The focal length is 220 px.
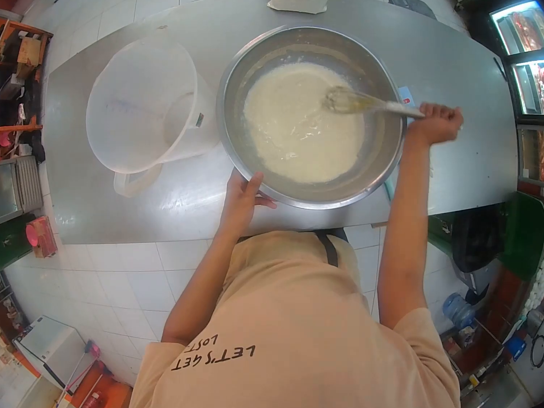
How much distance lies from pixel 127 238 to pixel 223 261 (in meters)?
0.410

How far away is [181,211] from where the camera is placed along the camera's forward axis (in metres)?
0.542

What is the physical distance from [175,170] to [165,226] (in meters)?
0.156

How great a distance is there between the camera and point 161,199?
21.08 inches

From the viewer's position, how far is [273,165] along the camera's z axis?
1.654 feet

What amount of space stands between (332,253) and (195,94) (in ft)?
1.244

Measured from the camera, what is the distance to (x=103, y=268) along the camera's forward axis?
4.642 feet

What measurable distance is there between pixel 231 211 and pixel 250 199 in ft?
0.128

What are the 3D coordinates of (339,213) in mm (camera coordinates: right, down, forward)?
(208, 28, 664)

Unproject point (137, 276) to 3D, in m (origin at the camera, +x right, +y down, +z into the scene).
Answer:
(-1.041, 0.563, 1.440)

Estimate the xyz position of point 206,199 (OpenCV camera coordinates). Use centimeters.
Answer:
(-16.3, -1.3, 53.9)

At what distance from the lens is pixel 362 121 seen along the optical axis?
1.606ft

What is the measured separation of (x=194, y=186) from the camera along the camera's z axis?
0.530 metres

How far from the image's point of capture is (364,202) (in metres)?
0.672

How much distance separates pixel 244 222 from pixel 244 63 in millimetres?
302

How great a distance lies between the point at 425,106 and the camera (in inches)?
12.25

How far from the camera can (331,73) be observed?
465 millimetres
